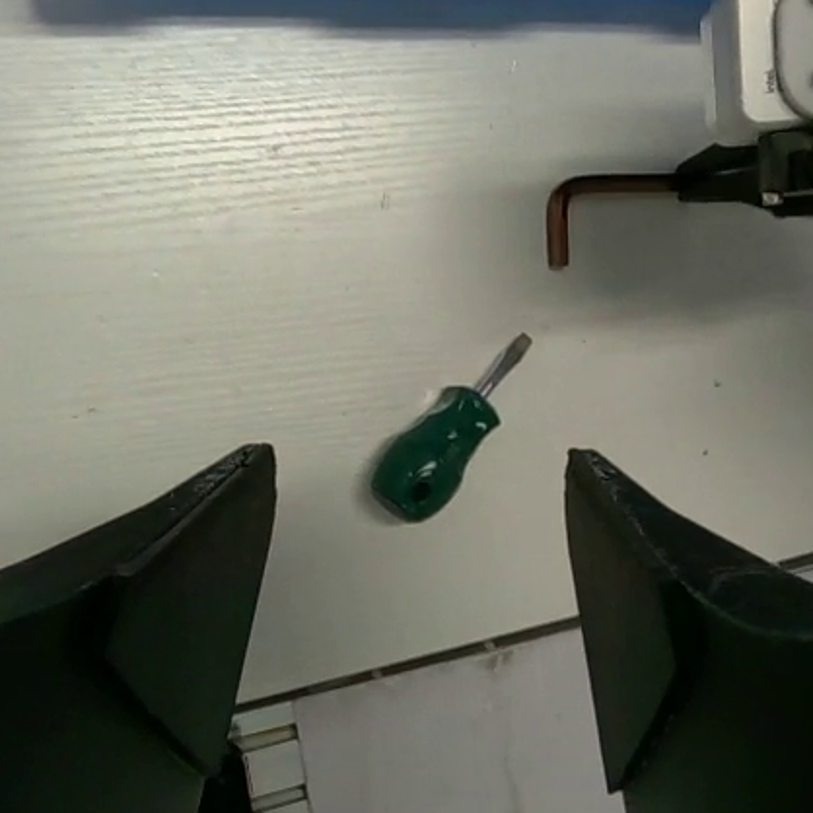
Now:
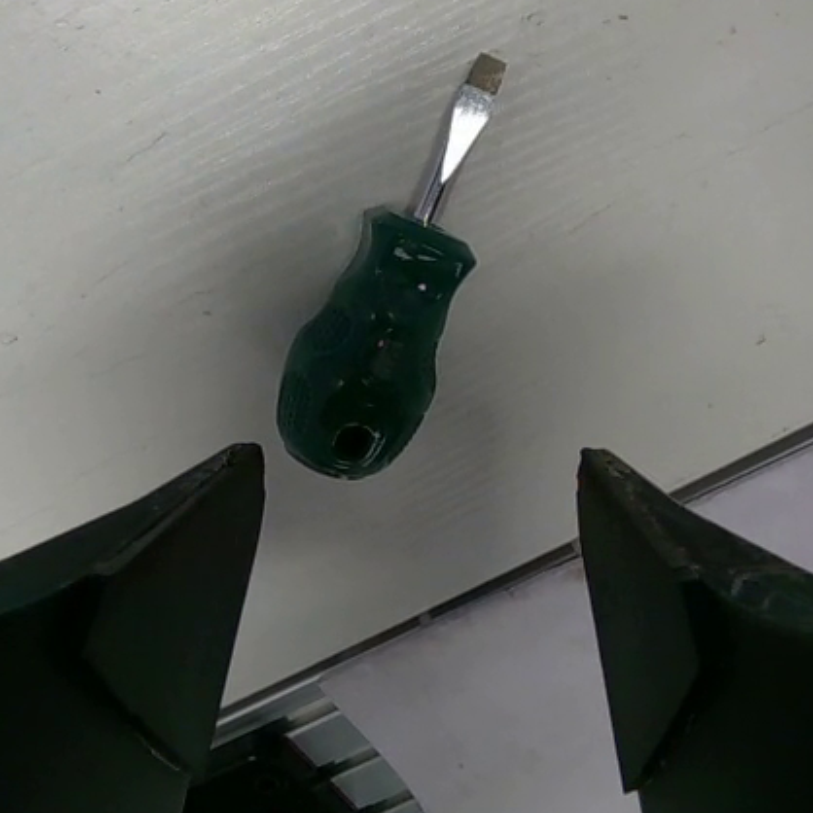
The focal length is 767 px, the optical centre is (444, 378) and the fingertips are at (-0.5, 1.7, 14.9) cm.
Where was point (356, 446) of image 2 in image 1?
[422, 494]
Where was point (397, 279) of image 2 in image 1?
[467, 415]
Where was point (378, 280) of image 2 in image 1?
[460, 412]
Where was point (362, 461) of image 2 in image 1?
[421, 504]
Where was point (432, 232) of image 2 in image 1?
[484, 401]
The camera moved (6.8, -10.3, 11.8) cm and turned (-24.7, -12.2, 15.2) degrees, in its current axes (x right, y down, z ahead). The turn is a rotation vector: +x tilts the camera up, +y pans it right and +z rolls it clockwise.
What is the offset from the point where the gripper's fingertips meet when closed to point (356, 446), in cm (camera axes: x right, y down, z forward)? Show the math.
Match in image 1: (422, 494)
Lens distortion: small
With the camera's turn undone = (422, 494) rotated by (24.7, 12.2, -15.2) degrees = (576, 137)
Disparity in y = 137 - 446 = -309 px
Pixels from centre = 137 - 378 = -241 px
Depth = (focal length * move down - pixels from centre * move ahead) / disparity = (767 * (-10.3) - (-241) * 11.8) / (-309) = (-7900.1 - (-2843.8)) / (-309) = -5056.3 / (-309) = 16.4 cm
Right of the camera = (x - centre x) * depth / focal length = (356 - 444) * 16.4 / 767 = -1.9 cm
Down from the camera = (y - centre y) * depth / focal length = (446 - 378) * 16.4 / 767 = 1.5 cm
From the fingertips = (right, down, depth) - fingertips = (-1.9, 1.5, 16.4) - (-0.5, 1.7, 14.9) = (-1.4, -0.2, 1.5) cm
Would the fingertips close on that exact spot? maybe
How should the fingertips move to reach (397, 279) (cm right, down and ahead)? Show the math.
Match in image 1: (467, 415)
Lens distortion: small
With the camera's turn undone = (467, 415) rotated by (24.7, 12.2, -15.2) degrees = (606, 35)
Disparity in y = 35 - 279 = -244 px
Pixels from centre = 35 - 378 = -343 px
Depth = (focal length * move down - pixels from centre * move ahead) / disparity = (767 * (-10.3) - (-343) * 11.8) / (-244) = (-7900.1 - (-4047.4)) / (-244) = -3852.7 / (-244) = 15.8 cm
Right of the camera = (x - centre x) * depth / focal length = (397 - 444) * 15.8 / 767 = -1.0 cm
Down from the camera = (y - centre y) * depth / focal length = (279 - 378) * 15.8 / 767 = -2.0 cm
From the fingertips = (right, down, depth) - fingertips = (-1.0, -2.0, 15.8) - (-0.5, 1.7, 14.9) = (-0.5, -3.7, 0.9) cm
Would the fingertips close on that exact spot? no
